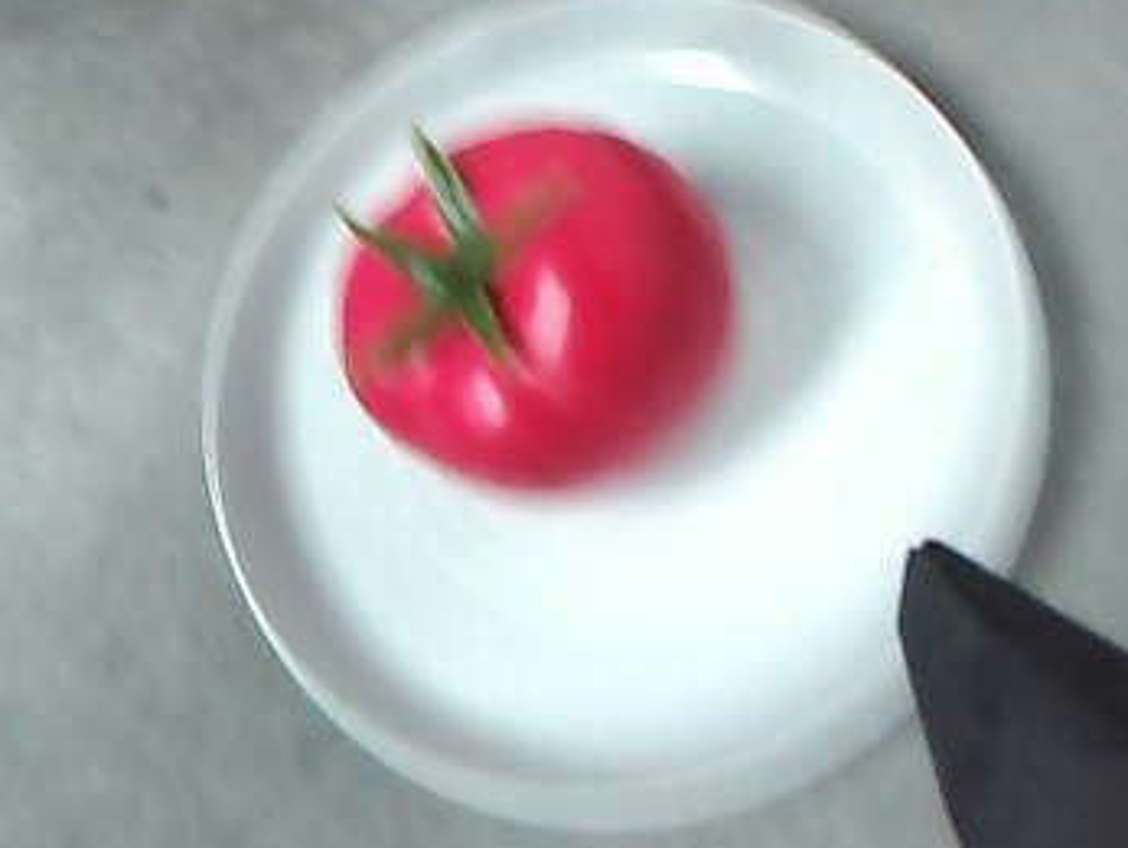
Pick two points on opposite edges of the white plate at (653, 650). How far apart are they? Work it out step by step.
Actual size ~ 18.5 cm
Edge pixels: (376, 751), (866, 47)
Size in the image = sqrt((866 - 376)**2 + (751 - 47)**2) = 858 px
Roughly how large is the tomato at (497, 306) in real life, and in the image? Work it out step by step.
Actual size ~ 7.9 cm
Edge pixels: (340, 306), (731, 306)
Size in the image = 731 - 340 = 391 px
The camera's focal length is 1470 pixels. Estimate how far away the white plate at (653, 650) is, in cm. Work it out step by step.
Depth = focal length * actual size / size in the image = 1470 * 18.5 / 858 = 31.7 cm
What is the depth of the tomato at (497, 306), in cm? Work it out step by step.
Depth = focal length * actual size / size in the image = 1470 * 7.9 / 391 = 29.7 cm
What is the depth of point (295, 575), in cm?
33.5
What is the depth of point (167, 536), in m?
0.363
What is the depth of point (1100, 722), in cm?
9.1
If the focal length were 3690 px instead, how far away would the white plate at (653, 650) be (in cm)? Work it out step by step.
Depth = focal length * actual size / size in the image = 3690 * 18.5 / 858 = 79.6 cm
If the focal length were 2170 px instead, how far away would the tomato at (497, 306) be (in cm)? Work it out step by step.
Depth = focal length * actual size / size in the image = 2170 * 7.9 / 391 = 43.8 cm
